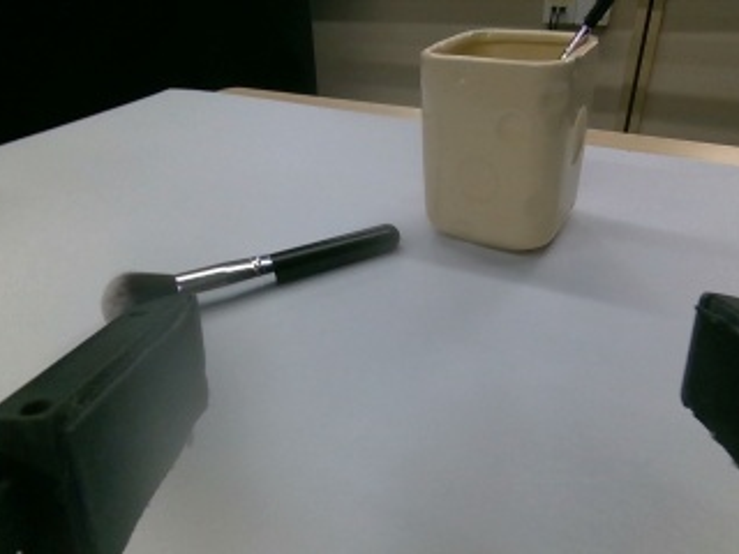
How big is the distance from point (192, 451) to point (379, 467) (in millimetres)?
75

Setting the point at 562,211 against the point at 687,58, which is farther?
the point at 687,58

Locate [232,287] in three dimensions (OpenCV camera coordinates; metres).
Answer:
(-0.078, 0.006, 0.292)

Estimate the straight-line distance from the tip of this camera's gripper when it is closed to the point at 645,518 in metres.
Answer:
0.114

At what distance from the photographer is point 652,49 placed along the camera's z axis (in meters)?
1.264

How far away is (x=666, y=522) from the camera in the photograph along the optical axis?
0.157 m

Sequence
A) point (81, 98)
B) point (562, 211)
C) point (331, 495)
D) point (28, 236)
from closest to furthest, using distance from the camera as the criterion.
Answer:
point (331, 495) → point (562, 211) → point (28, 236) → point (81, 98)

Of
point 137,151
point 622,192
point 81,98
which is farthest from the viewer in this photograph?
point 81,98

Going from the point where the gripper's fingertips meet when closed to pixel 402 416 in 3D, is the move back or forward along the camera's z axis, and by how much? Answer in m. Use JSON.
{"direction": "forward", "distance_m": 0.092}

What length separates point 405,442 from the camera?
194 millimetres

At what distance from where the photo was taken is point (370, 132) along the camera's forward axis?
486mm

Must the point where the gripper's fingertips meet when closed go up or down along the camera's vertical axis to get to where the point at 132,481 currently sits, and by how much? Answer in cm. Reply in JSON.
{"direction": "down", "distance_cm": 2.1}

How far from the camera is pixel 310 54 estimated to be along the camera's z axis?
57.29 inches

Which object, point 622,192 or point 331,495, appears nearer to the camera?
point 331,495

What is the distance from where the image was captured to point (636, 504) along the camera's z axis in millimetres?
163

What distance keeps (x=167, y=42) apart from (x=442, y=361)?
121.6cm

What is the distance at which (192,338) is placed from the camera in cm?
8.6

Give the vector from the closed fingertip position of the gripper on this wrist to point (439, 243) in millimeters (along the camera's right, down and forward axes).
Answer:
(29, -27, 197)

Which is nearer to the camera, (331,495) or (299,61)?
(331,495)

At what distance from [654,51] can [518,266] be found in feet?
4.341

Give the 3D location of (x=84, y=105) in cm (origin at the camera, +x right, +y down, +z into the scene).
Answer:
(-59.3, -35.9, 107.6)

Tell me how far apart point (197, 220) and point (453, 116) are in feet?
0.659

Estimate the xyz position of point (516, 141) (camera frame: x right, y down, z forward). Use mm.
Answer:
(74, -68, 248)

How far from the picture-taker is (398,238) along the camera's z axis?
30.3cm

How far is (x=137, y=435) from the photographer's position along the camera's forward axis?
70 millimetres

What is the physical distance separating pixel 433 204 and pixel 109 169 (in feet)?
1.053

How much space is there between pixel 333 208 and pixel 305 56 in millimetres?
1244
